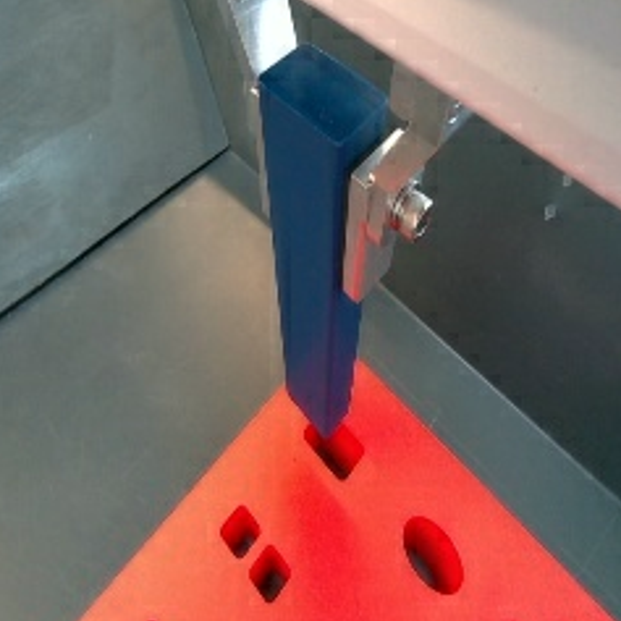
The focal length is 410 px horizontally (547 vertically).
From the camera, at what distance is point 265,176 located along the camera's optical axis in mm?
139

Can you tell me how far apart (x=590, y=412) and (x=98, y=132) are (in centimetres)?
46.7

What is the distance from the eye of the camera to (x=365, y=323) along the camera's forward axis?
0.370m

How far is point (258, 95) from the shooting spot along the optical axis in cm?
12.2

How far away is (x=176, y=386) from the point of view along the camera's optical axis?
333 millimetres

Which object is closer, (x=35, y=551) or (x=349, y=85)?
(x=349, y=85)

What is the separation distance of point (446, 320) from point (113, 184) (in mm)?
334

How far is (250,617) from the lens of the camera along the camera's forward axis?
0.217 metres

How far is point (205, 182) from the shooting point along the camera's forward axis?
44.8 cm

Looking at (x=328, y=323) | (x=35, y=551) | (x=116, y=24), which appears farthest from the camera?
(x=116, y=24)

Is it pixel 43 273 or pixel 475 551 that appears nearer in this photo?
pixel 475 551

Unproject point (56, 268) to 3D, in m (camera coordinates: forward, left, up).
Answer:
(0.375, 0.237, 0.029)

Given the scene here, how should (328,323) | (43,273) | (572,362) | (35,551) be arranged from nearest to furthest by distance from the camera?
(328,323)
(35,551)
(572,362)
(43,273)

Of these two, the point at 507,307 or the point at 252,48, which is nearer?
the point at 252,48

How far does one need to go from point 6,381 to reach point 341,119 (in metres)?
0.345

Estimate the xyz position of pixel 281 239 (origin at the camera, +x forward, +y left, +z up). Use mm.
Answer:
(153, 11, 20)

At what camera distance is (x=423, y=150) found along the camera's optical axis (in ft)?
0.353

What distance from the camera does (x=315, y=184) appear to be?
124 mm

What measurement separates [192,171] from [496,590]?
398mm

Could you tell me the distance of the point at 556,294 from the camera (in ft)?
0.959

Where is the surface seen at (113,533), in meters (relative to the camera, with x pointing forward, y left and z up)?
(0.279, 0.136, -0.116)

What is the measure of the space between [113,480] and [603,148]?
12.61 inches

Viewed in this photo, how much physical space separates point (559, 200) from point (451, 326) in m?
0.114
